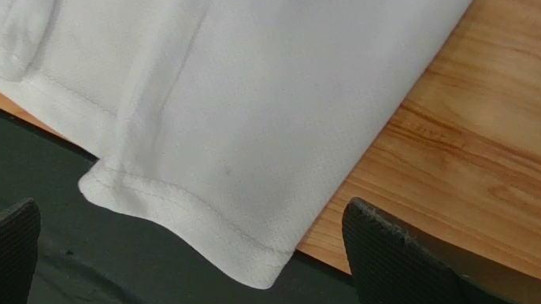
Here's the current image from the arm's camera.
(1) From the camera, how far is the point at x=338, y=144? Measure in cm. A rough figure will do.
Solution: 19 cm
(2) What is the distance between the point at x=338, y=5 and the point at x=338, y=144, measured point to point? Measure in cm. A rough figure will do.
Solution: 5 cm
(3) Is the point at x=338, y=5 more than 8 cm from where the picture was taken? Write 1 for yes and 0 for no.
Solution: 1
(4) How far is the point at x=27, y=38 from me, looking through this camera? Measure in cm. A rough figure will do.
Solution: 19 cm
(5) Q: distance between the point at x=257, y=155 and the point at x=304, y=243? Measure in cm. A rough figure will do.
Solution: 4 cm
(6) How much distance separates the camera from the point at x=206, y=257? Measure in cm. A rough figure will do.
Solution: 21 cm
(7) I want to know how far the point at x=493, y=250 is from the camera. Measure in cm. A rough figure will do.
Solution: 19 cm
(8) In this photo, does the point at x=257, y=155 lie less than 10 cm from the point the shot was taken from? Write 1 for yes and 0 for no.
Solution: 0
